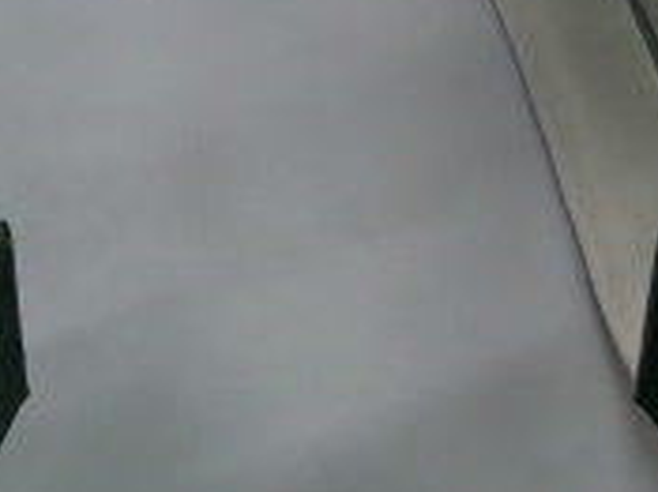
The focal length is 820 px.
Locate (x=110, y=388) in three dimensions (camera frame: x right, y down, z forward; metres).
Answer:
(-0.038, 0.025, 0.140)

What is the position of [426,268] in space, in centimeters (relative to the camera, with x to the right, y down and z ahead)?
(1.8, 0.4, 15.8)

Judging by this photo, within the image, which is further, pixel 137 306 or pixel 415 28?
pixel 415 28

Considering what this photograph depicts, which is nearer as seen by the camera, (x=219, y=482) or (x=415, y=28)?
(x=219, y=482)

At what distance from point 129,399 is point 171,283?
0.071ft

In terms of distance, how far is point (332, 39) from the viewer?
0.16 m

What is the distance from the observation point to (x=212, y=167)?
151mm

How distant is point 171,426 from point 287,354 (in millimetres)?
24

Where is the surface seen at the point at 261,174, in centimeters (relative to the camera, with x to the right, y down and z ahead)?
(-1.3, -1.4, 15.3)

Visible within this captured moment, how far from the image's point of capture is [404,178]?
0.524 feet

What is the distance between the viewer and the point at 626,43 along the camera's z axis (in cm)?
16.4

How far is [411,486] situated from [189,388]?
4.3 cm

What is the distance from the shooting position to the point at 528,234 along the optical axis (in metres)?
0.16

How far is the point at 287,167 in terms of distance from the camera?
15.5cm

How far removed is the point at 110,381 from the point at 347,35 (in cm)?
8.1

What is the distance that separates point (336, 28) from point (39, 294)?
0.253ft

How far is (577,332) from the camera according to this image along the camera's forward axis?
0.532ft

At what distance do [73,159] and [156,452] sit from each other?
5.4 cm

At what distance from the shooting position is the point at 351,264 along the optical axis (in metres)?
0.15

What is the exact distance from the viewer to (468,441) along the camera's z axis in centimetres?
15.4
